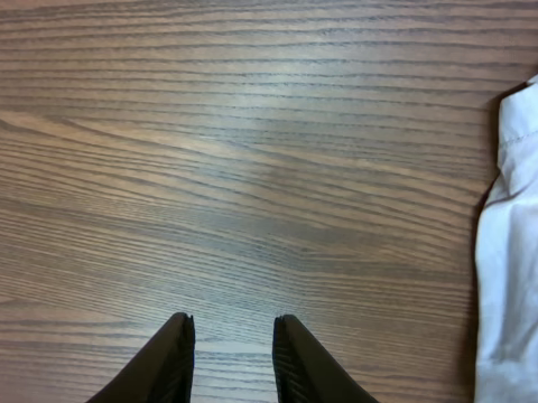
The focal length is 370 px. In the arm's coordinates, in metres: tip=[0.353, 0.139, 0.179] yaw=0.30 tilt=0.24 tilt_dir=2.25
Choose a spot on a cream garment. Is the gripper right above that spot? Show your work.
Cream garment: at (535, 235)
Spot straight below the gripper: (256, 195)
Offset right in the picture ≈ 0.185 m
Offset up in the picture ≈ -0.017 m
Picture right, in the arm's axes = (cos(yaw), sin(yaw)) = (cos(0.30), sin(0.30)) = (0.955, 0.296)
Picture up, in the arm's axes = (-sin(yaw), cos(yaw)) = (-0.296, 0.955)
Move = offset right × picture right + offset up × picture up = 0.185 × (0.955, 0.296) + (-0.017) × (-0.296, 0.955) = (0.182, 0.039) m
New position = tip + move = (0.353, 0.139) + (0.182, 0.039) = (0.535, 0.178) m
Distance to move = √(0.182² + 0.039²) = 0.186 m
Lined up (within 0.02 m)? 0.186 ≥ 0.02, so no
